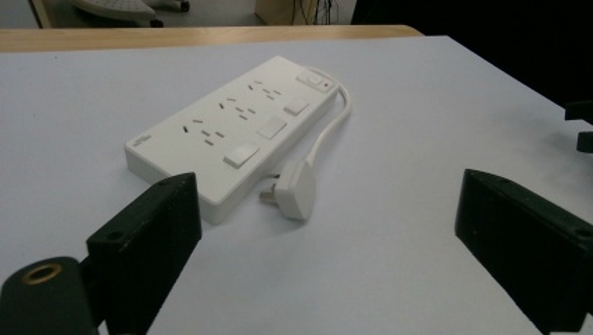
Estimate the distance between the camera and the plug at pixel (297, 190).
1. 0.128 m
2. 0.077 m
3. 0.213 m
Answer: 3.
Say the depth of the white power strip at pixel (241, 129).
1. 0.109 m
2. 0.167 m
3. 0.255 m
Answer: 3.
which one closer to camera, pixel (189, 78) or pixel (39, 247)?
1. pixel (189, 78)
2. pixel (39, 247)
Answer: 2.
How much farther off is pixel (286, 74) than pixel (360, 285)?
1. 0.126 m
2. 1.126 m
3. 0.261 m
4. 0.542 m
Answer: 1.
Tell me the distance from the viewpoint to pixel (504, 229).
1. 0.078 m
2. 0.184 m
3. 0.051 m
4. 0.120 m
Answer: 1.
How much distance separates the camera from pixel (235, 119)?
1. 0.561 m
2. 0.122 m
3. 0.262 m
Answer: 3.
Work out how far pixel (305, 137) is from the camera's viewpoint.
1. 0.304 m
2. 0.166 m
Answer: 1.
